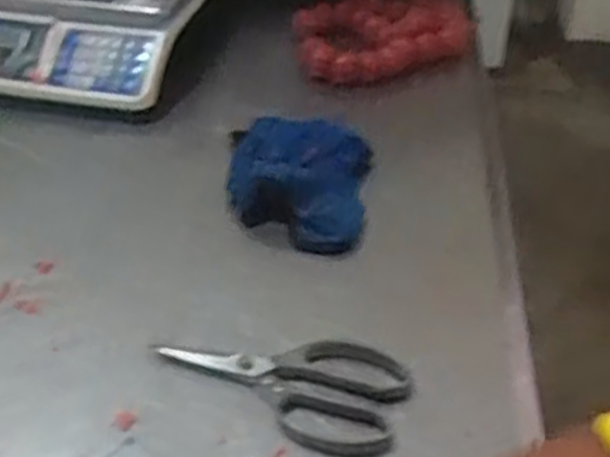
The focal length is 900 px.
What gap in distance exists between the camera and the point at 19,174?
91.0 centimetres

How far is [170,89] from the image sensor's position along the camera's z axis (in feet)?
3.436

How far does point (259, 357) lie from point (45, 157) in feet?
1.243

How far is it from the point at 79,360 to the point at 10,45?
0.469 m

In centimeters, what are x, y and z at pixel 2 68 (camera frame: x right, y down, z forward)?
(-34.3, -18.1, 100.9)

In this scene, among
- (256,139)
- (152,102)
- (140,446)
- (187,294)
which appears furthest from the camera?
(152,102)

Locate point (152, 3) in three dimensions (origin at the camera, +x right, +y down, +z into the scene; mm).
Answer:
(-173, -254, 1015)

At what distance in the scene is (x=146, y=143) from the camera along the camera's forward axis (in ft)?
3.254

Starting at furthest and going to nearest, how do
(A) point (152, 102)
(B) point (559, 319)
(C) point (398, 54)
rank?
(B) point (559, 319) > (C) point (398, 54) > (A) point (152, 102)

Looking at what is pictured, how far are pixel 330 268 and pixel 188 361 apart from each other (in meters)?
0.184

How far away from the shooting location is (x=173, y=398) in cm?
68.2

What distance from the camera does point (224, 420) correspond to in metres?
0.664

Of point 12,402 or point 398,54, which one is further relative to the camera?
point 398,54

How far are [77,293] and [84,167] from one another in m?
0.218

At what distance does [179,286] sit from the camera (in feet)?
2.599

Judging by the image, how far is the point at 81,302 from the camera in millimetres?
750

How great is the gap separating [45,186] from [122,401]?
323mm

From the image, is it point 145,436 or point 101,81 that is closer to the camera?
point 145,436

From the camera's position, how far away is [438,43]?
113.1 cm

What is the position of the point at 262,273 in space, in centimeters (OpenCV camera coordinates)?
(-3.9, 4.1, 81.7)

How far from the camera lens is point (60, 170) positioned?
3.066ft

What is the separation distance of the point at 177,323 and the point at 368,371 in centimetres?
16.3

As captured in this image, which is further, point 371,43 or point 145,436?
point 371,43
